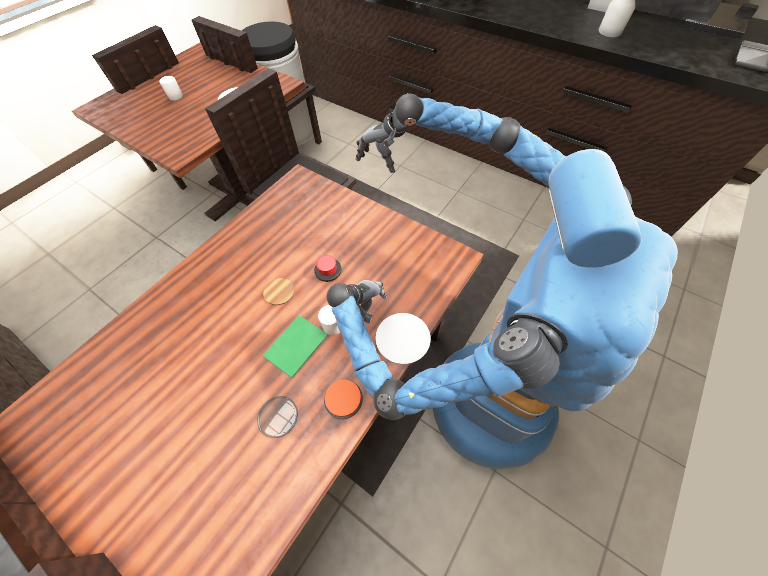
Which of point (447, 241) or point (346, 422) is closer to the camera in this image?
point (346, 422)

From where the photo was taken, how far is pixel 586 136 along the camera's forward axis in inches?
84.24

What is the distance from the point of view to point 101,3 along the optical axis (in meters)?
2.506

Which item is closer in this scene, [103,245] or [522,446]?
[522,446]

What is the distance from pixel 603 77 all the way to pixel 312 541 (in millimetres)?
2669

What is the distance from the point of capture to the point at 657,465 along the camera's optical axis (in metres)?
1.606

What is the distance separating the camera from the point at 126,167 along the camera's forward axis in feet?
9.176

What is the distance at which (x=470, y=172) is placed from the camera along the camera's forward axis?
2.655 m

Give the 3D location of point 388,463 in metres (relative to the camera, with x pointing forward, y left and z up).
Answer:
(1.636, -0.021, -0.814)

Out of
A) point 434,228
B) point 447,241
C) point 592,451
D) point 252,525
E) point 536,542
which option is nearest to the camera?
point 252,525

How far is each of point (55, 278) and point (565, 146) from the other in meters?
3.362

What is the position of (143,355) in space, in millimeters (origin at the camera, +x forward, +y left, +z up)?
(1164, 793, -223)

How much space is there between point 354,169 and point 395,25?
95.5cm

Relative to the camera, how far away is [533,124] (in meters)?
2.272

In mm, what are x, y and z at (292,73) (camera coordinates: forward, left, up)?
(2437, 632, 1481)

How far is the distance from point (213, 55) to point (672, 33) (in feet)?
8.431

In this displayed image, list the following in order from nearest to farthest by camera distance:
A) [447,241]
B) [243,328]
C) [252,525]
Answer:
[252,525]
[243,328]
[447,241]

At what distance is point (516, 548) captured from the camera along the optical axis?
1462mm

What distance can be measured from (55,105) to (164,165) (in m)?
1.780

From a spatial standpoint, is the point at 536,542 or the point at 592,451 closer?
the point at 536,542

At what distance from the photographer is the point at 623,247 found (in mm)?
595

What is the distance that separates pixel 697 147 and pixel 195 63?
2889mm

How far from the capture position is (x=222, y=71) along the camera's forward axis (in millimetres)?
2096
